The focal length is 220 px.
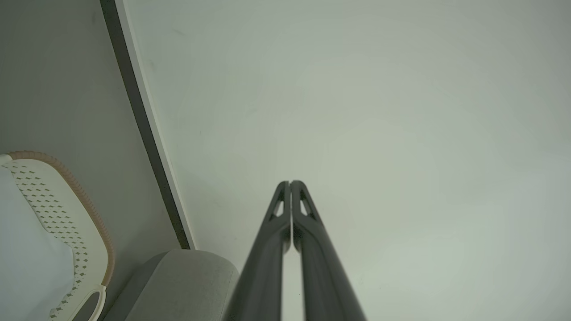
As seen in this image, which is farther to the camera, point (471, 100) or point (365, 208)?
point (365, 208)

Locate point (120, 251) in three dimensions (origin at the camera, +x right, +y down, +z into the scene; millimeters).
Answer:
(-487, 241, 623)

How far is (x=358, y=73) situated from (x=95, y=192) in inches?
29.95

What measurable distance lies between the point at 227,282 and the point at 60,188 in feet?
1.549

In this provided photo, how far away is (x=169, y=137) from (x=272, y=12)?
0.481 meters

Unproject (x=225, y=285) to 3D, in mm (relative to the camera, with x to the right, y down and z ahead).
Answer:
(-178, 340, 632)

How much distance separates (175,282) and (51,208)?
0.364 meters

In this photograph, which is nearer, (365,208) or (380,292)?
(365,208)

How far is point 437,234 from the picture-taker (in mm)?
869

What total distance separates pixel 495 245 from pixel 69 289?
140.0cm

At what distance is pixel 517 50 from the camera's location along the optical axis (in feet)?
1.785

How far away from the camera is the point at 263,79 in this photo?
24.03 inches

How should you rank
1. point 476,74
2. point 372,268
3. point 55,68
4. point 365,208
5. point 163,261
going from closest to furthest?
point 55,68 < point 476,74 < point 163,261 < point 365,208 < point 372,268

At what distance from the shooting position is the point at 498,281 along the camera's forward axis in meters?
1.002

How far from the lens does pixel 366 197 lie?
2.605 feet

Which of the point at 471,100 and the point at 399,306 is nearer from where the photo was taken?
the point at 471,100

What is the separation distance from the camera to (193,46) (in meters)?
0.574

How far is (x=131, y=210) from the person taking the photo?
670mm

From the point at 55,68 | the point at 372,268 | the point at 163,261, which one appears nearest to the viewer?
the point at 55,68

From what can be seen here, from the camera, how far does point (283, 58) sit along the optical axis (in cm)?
58.2

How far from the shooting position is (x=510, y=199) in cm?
77.2

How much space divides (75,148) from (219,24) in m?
0.457

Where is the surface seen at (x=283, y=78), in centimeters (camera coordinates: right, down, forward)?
(-0.6, -25.5, 60.7)
